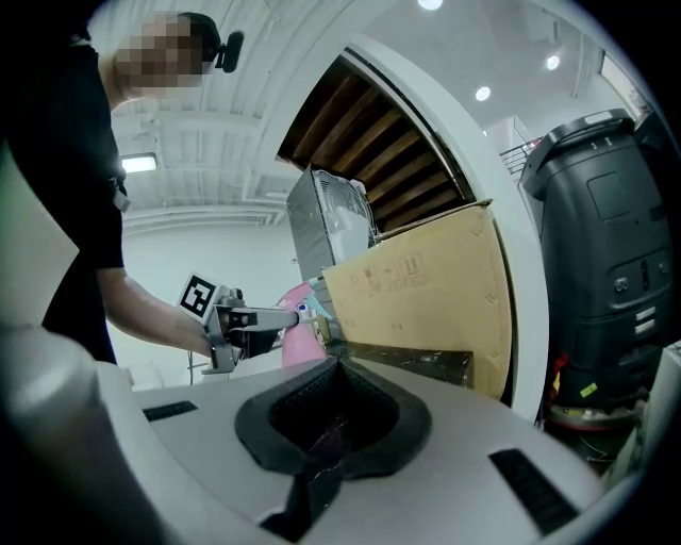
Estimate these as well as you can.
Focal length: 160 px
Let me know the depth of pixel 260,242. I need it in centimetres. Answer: 256.3 cm.
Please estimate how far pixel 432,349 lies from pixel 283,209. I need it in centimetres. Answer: 272.3 cm.
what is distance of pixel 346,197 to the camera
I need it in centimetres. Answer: 120.1 cm.
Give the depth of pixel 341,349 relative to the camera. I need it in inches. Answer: 20.2 in.
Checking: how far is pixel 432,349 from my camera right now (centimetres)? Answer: 33.1 cm.
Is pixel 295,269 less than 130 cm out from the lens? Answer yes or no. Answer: No.
